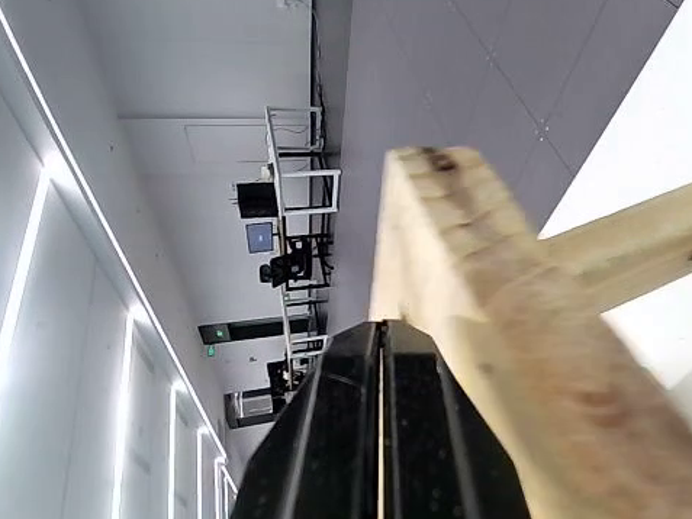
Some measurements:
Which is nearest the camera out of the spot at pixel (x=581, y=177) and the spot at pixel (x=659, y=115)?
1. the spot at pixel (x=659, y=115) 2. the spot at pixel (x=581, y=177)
1
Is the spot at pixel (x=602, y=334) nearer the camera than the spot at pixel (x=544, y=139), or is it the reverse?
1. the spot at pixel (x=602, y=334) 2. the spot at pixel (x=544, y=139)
1
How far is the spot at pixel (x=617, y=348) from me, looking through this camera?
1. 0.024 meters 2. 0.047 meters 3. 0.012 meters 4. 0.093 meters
4
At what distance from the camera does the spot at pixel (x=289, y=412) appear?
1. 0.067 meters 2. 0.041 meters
1
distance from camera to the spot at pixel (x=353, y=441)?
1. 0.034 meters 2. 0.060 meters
2
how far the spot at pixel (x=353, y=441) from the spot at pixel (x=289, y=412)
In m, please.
0.012 meters
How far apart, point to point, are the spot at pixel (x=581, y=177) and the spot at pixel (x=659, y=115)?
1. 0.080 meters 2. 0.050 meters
1
